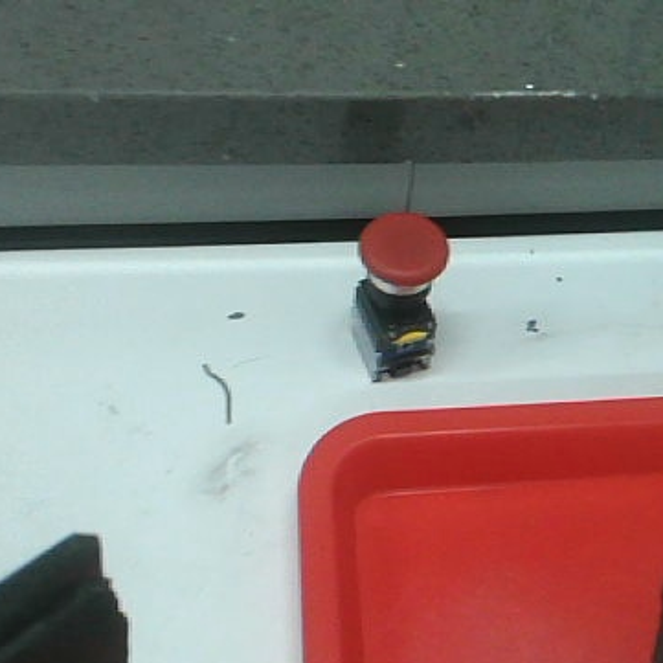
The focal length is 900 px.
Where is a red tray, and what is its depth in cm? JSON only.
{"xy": [489, 546], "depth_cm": 37.7}
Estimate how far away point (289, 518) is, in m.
0.379
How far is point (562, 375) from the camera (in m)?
0.433
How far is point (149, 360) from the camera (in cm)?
41.8
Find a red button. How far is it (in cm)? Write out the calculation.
Location: (404, 247)
Edge pixels: (360, 249), (449, 249)
Size in the image = 449 - 360 = 89 px
Real size ≈ 3.6 cm
Depth = focal length × real size / size in the image = 900 × 3.6 / 89 = 36.4 cm
